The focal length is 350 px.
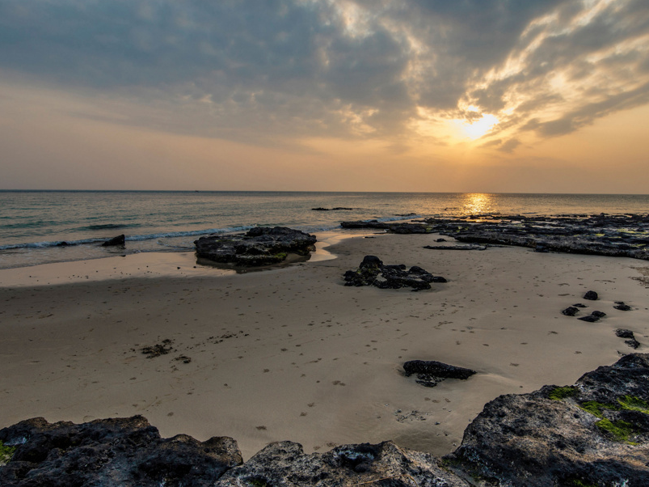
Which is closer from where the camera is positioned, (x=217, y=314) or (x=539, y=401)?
(x=539, y=401)

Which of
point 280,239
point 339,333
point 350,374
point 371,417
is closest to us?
point 371,417

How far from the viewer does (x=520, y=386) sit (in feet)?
14.5

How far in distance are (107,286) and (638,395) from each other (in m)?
12.7

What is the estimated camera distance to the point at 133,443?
3.26 meters

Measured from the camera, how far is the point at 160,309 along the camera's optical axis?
8.95 m

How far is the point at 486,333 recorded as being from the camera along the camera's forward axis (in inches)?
244

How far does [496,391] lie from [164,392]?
14.8ft

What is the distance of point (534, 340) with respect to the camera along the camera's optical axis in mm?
5697

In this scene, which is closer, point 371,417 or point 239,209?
point 371,417

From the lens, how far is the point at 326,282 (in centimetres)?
1103

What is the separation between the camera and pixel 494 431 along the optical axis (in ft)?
9.61

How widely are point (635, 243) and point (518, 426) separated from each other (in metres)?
18.3

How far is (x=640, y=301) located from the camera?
7309 millimetres

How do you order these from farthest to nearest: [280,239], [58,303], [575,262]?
1. [280,239]
2. [575,262]
3. [58,303]

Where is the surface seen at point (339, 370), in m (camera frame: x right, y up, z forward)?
(0.26, -1.94, 5.32)

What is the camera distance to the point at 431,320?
23.3 feet

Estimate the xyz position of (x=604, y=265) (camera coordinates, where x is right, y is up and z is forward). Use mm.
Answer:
(9984, -809, 11442)

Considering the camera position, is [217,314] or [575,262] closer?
[217,314]

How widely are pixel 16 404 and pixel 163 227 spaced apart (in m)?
26.4

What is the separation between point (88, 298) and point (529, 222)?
31.4 meters

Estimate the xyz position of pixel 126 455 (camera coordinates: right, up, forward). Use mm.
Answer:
(-1607, -1760, 3076)

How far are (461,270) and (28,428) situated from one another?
1124cm
